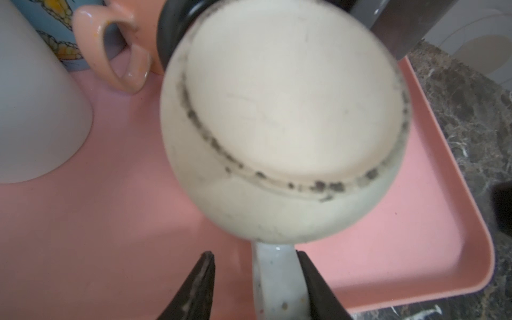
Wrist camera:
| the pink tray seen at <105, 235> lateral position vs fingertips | Left by 9.3 centimetres. |
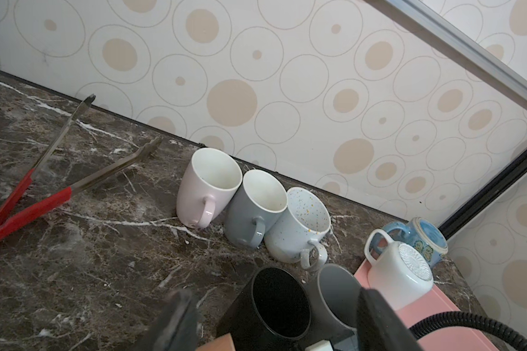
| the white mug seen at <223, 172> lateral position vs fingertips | Left by 7.9 centimetres. |
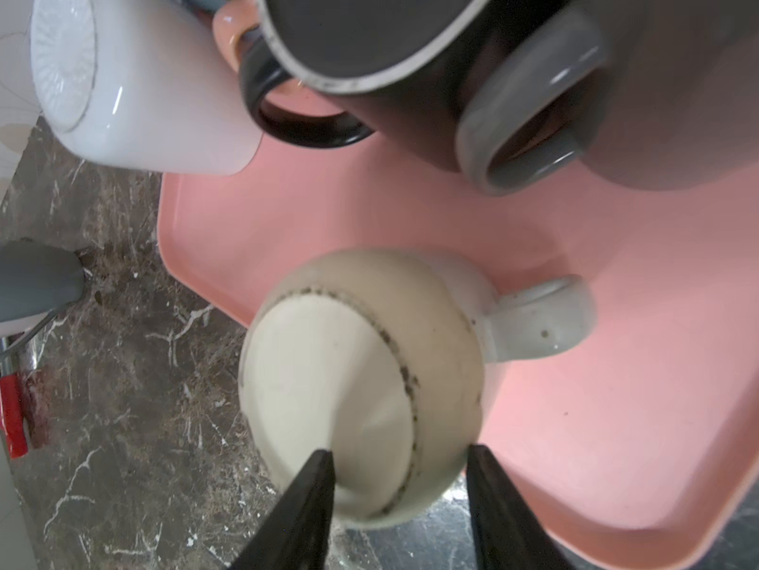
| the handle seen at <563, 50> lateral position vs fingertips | Right by 3.4 centimetres. |
